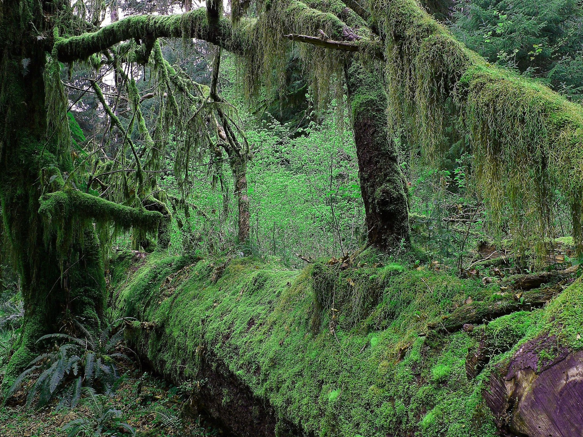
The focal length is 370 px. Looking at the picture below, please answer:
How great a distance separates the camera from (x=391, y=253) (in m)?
3.70

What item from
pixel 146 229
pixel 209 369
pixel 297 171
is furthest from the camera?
pixel 297 171

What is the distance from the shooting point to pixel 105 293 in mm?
6989

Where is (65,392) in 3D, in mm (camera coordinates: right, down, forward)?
(-3201, 2468, 5337)

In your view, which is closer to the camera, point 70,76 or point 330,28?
point 330,28

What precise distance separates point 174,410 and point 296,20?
5.12m

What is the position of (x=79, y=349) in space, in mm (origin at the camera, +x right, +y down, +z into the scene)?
(-3354, 2086, 5961)

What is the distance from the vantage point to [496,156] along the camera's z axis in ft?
8.54

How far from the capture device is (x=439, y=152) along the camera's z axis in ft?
10.2

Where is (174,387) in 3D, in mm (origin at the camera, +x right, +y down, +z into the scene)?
(-1763, 2562, 5622)

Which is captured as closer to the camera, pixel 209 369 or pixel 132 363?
pixel 209 369

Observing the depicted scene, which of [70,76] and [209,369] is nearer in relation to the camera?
[209,369]

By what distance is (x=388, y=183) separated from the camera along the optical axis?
12.5 ft

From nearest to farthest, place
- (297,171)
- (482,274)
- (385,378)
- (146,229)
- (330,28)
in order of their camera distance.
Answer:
(385,378)
(482,274)
(330,28)
(146,229)
(297,171)

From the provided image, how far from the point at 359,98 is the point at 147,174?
602 centimetres

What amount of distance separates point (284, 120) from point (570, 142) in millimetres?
14634

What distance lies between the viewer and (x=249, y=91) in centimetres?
514

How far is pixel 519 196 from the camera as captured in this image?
246 cm

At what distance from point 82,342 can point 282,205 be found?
5464 millimetres

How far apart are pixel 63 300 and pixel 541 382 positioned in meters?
6.91

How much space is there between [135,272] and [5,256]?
2832mm

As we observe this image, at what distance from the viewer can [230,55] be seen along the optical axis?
5.81 meters

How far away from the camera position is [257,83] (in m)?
5.08
